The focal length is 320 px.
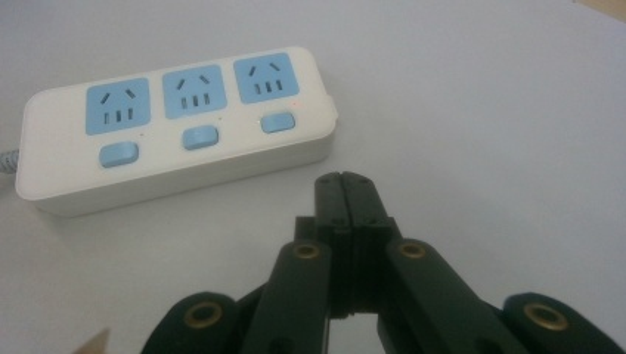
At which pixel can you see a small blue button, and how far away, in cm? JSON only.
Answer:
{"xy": [201, 136], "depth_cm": 16.8}

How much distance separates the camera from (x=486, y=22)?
258 millimetres

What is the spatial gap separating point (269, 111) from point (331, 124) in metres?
0.04

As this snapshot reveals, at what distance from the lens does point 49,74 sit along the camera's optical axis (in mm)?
221

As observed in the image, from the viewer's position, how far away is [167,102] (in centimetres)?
17.9

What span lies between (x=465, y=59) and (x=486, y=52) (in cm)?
2.0

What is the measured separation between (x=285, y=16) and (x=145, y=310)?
0.22m

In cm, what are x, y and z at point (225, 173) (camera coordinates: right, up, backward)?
(-4.8, 0.3, -17.9)

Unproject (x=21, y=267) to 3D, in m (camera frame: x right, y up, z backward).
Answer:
(-0.153, -0.047, -0.168)

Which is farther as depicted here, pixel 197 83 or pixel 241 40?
pixel 241 40

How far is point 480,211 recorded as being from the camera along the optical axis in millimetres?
190

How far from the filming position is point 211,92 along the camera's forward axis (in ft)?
0.60

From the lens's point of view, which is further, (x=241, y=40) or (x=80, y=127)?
(x=241, y=40)

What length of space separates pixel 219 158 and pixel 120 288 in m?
0.09

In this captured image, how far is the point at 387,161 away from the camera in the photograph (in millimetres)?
202

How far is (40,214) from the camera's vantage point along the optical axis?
0.591 ft

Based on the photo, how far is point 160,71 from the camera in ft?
0.62

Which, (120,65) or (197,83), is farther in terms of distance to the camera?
(120,65)
